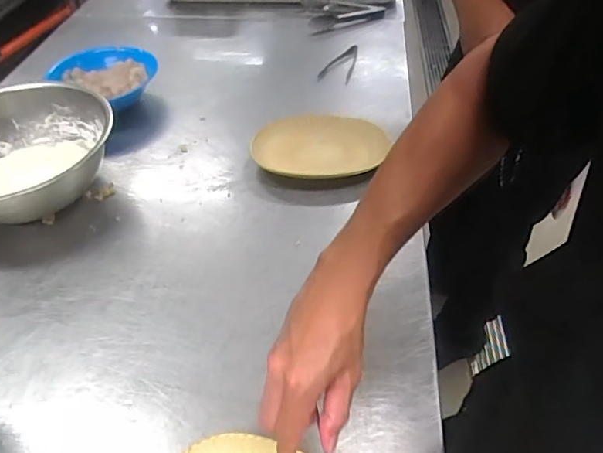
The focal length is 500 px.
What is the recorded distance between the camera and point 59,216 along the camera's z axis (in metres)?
0.76

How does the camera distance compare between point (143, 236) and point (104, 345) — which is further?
point (143, 236)

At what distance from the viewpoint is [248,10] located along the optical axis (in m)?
1.32

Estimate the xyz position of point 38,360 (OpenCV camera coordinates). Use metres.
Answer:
(-0.314, 0.160, 0.581)

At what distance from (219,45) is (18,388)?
34.40 inches

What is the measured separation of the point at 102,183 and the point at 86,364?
34.0 cm

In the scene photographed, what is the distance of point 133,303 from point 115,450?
0.19 meters

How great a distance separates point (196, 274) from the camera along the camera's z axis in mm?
688

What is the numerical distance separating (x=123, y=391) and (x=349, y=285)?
30.9cm

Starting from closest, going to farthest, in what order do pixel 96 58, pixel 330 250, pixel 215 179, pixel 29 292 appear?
pixel 330 250 → pixel 29 292 → pixel 215 179 → pixel 96 58

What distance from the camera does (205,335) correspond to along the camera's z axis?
0.61 metres

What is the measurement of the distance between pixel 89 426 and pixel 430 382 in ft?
1.24

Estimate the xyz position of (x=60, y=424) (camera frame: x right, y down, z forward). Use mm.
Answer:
(-262, 215, 529)

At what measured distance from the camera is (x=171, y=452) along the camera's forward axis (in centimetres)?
53.1

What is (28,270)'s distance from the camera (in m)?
0.69

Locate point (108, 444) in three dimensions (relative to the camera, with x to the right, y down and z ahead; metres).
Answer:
(-0.207, 0.233, 0.524)

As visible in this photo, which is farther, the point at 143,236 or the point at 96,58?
the point at 96,58

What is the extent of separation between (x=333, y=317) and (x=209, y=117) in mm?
642

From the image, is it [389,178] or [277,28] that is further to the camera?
[277,28]

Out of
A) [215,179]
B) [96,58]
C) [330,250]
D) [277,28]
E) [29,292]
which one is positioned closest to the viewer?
[330,250]

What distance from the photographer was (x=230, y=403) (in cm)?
56.9

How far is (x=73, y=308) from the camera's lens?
64.3 cm

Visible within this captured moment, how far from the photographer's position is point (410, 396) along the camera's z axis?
55.4 centimetres
